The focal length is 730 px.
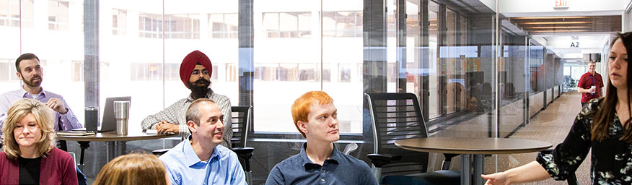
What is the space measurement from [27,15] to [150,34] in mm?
1210

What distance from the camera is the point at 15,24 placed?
266 inches

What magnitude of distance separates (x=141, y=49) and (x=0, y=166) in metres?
3.28

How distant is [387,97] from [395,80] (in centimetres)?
20

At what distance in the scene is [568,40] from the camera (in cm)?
523

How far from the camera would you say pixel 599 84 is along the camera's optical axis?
203 inches

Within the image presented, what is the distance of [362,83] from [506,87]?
44.9 inches

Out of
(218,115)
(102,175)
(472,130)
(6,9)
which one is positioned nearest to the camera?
(102,175)

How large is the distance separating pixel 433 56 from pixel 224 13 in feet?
6.05

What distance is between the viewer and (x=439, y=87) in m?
5.62

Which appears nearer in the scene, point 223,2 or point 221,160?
point 221,160

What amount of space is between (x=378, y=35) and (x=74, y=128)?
2.44 metres

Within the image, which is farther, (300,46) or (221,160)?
(300,46)

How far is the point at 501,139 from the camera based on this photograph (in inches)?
182

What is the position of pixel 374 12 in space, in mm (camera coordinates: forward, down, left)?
(5826, -633, -469)

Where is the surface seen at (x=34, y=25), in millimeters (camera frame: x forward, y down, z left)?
(6728, -594, 2513)

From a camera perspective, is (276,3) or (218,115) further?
(276,3)

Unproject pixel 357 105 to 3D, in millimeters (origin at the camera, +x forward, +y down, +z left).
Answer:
(5873, 107, -335)

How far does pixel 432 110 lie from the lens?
5.61 metres

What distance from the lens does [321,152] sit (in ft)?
9.33

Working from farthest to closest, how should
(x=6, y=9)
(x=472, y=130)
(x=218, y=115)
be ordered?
1. (x=6, y=9)
2. (x=472, y=130)
3. (x=218, y=115)

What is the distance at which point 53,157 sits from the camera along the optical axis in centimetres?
329

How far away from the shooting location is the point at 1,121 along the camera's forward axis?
5.31 m
